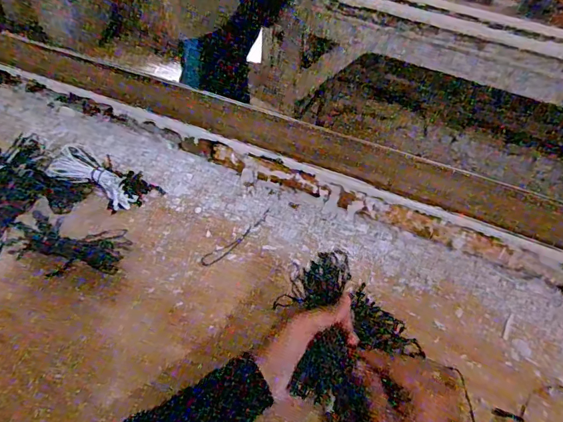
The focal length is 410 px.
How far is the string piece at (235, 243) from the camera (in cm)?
58.4
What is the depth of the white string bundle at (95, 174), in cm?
60.7
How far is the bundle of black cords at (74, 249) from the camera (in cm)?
52.1
